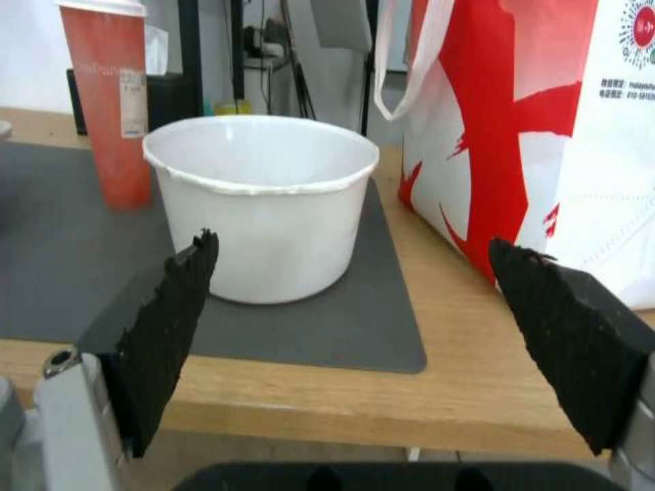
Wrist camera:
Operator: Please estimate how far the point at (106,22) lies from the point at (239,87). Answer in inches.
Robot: 47.1
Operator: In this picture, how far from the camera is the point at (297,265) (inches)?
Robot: 10.9
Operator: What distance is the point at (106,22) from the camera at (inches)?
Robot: 13.3
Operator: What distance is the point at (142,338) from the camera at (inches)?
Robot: 3.3
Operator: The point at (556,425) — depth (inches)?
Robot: 9.5
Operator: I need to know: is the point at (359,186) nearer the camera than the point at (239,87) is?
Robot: yes
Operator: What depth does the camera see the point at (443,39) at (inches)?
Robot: 11.1
